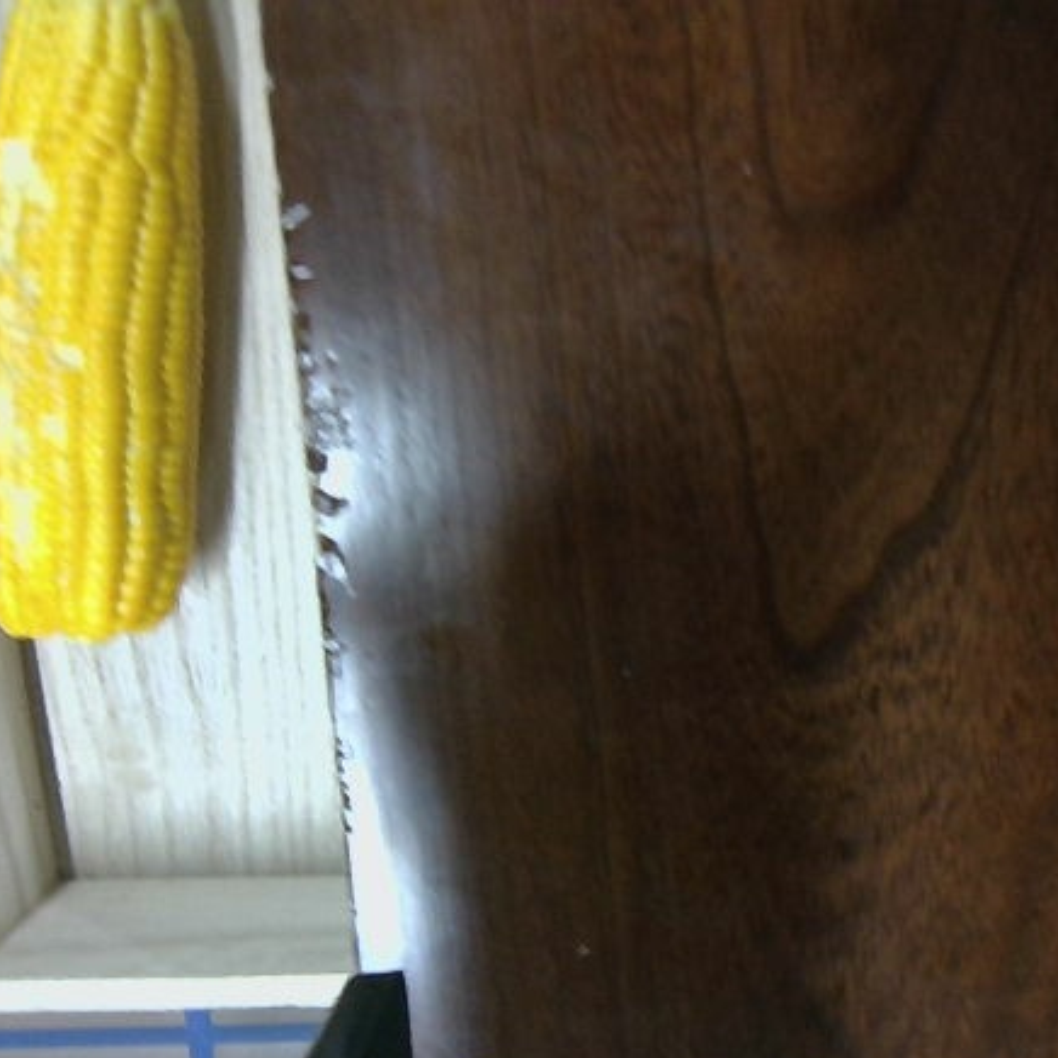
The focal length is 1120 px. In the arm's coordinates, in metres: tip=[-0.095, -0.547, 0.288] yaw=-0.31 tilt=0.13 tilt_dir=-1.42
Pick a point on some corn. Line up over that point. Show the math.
Corn: pixel (86, 285)
Spot straight below the gripper: (693, 760)
Error right in the picture ≈ -0.133 m
Error up in the picture ≈ 0.104 m
Picture right, in the arm's axes = (cos(yaw), sin(yaw)) = (cos(-0.31), sin(-0.31)) = (0.952, -0.305)
Picture up, in the arm's axes = (-sin(yaw), cos(yaw)) = (0.305, 0.952)
Move = error right × picture right + error up × picture up = -0.133 × (0.952, -0.305) + 0.104 × (0.305, 0.952) = (-0.095, 0.140) m
Target = tip + move = (-0.095, -0.547) + (-0.095, 0.140) = (-0.190, -0.407) m
Distance to move = √((-0.095)² + 0.140²) = 0.169 m
Lined up already (within 0.02 m)? 0.169 ≥ 0.02, so no
